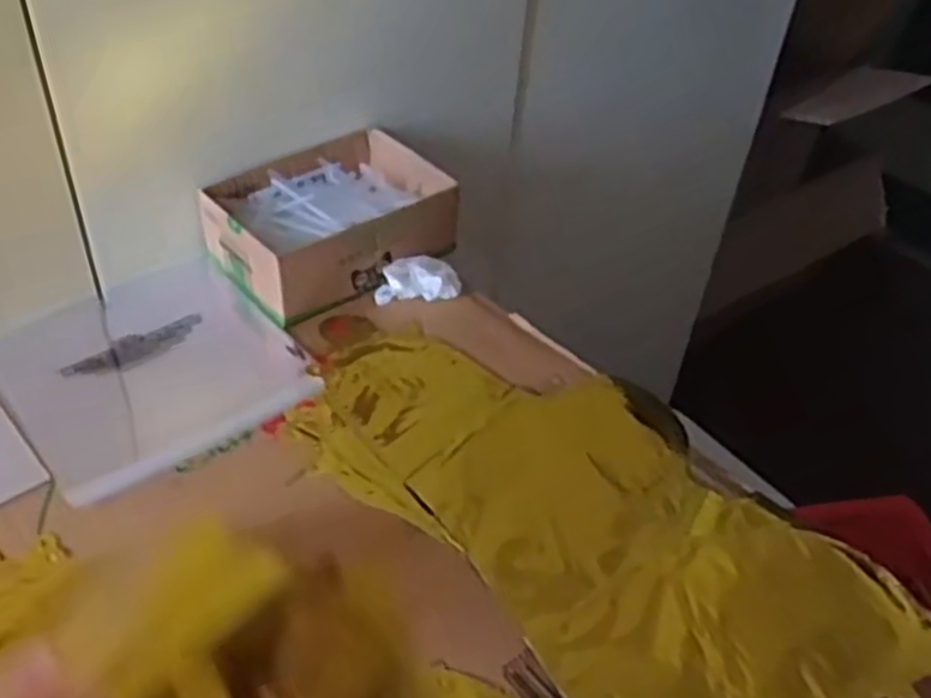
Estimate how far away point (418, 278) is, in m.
0.74
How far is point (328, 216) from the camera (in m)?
0.75
